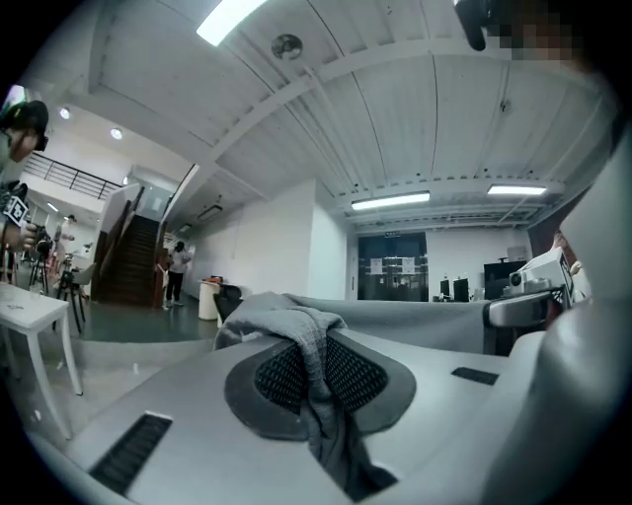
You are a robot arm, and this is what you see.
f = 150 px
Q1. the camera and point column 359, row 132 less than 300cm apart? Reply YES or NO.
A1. YES

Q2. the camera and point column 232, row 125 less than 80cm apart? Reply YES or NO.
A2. NO

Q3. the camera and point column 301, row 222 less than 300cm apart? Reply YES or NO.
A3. YES

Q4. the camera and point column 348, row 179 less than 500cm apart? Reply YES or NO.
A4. YES

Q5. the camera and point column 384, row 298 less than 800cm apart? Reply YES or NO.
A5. YES

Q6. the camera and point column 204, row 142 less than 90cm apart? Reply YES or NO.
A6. NO

